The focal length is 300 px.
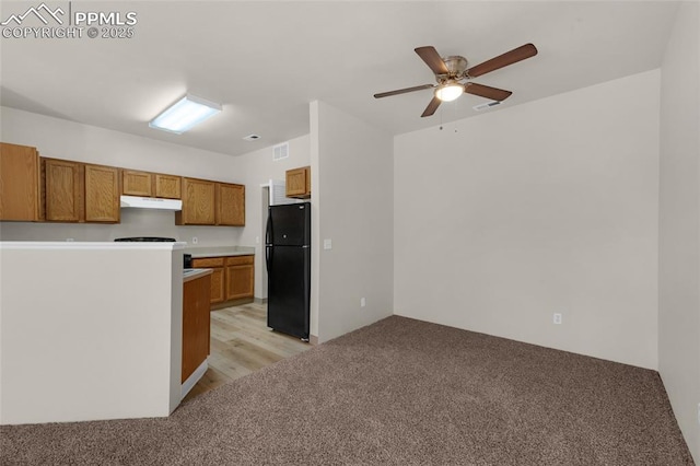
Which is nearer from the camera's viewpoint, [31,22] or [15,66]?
[31,22]

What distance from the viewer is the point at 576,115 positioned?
3.10 m

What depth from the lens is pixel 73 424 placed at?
1.92 metres

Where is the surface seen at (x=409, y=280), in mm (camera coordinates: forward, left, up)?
(4441, -884, -706)

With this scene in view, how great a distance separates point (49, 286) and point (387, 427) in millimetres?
2352

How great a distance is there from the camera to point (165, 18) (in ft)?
6.81

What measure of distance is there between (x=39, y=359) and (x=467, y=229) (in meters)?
4.11

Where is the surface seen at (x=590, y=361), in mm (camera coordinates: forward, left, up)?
(2893, -2320, -1242)

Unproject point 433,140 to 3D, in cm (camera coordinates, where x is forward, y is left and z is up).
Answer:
(417, -117, 129)

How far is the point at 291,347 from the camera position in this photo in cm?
337

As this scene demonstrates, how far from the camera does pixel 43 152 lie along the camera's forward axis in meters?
3.85

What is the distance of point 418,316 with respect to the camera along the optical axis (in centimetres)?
433

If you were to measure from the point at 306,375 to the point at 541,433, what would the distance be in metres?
1.76

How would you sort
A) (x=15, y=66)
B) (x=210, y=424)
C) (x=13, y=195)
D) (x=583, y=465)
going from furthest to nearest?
(x=13, y=195)
(x=15, y=66)
(x=210, y=424)
(x=583, y=465)

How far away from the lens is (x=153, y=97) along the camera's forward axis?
3.33m

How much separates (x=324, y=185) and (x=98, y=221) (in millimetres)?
3246

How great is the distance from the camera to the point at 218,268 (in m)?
5.00

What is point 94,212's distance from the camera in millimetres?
4062

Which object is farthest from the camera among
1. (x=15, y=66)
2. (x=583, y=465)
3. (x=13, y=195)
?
(x=13, y=195)

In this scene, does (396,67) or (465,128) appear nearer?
(396,67)

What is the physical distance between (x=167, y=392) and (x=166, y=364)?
186 mm

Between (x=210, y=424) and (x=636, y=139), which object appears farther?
(x=636, y=139)

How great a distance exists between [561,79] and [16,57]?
16.0ft
